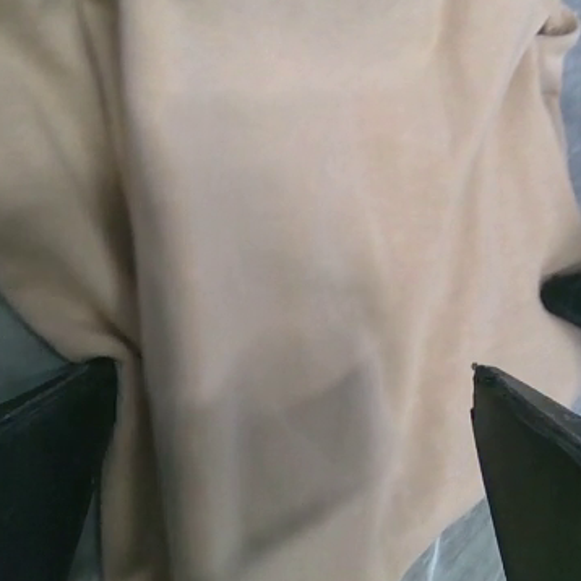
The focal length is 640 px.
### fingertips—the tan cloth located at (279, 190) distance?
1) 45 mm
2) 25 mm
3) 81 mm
1

